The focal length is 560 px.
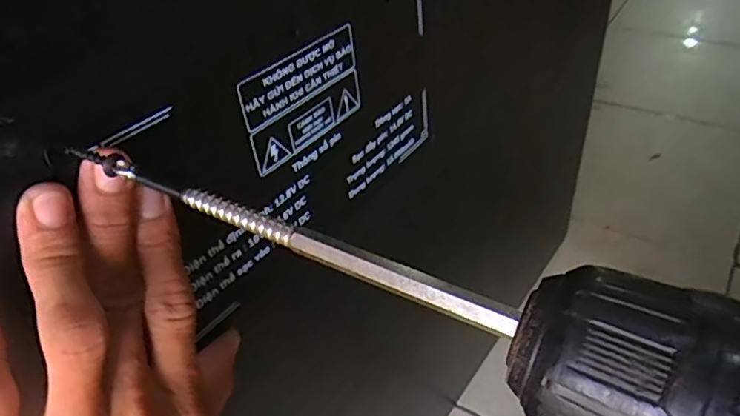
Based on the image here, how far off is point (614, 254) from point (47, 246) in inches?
35.08

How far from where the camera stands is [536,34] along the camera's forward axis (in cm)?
69.5

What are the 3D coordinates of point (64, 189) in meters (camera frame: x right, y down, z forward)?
(-0.097, -0.006, 0.180)

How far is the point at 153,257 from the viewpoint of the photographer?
0.20 metres

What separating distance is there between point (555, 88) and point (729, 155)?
46.5 centimetres

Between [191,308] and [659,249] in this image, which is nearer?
[191,308]

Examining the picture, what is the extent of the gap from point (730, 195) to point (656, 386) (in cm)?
97.8

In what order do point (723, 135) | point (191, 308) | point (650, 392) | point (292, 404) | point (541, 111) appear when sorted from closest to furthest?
point (650, 392), point (191, 308), point (292, 404), point (541, 111), point (723, 135)

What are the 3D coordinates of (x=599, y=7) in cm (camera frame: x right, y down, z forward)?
(26.3, -23.1, 64.5)

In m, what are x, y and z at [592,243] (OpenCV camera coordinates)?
(0.359, 0.058, 0.907)

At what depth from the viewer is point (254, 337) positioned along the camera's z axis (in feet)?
2.17

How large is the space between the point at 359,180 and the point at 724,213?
78.5 cm

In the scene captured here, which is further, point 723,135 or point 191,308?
point 723,135

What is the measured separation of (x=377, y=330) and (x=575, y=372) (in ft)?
1.92

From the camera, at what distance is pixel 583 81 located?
0.72 m

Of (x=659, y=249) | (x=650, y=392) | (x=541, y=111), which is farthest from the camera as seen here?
(x=659, y=249)

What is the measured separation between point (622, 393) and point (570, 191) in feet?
2.50

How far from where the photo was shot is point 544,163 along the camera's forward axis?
0.80 metres

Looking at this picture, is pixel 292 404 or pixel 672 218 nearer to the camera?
pixel 292 404

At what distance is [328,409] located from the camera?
665 millimetres

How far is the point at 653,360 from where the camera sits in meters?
0.10

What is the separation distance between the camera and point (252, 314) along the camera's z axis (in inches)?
26.03

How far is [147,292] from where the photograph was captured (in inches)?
7.73
